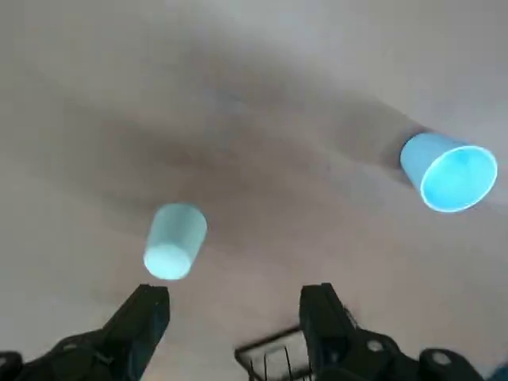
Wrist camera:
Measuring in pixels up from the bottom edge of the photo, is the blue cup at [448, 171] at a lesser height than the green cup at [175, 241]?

no

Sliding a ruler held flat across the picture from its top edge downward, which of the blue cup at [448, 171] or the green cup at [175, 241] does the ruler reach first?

the blue cup

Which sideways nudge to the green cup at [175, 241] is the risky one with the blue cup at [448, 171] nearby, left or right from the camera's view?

right

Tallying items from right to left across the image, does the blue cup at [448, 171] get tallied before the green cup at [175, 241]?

yes

